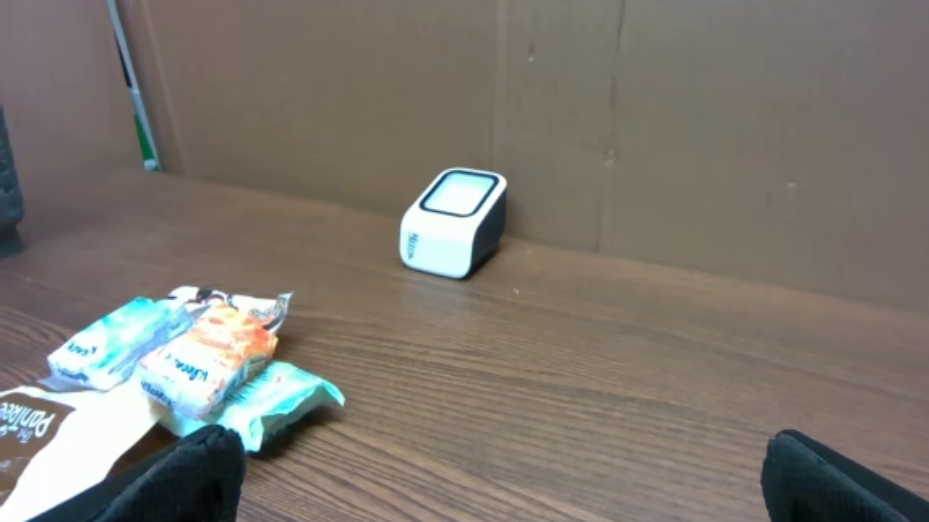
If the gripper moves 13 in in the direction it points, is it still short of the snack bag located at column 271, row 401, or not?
Nope.
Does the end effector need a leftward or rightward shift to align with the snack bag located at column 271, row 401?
left
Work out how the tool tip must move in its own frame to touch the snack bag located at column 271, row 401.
6.1 in left, then 5.8 in down, then 7.6 in forward.
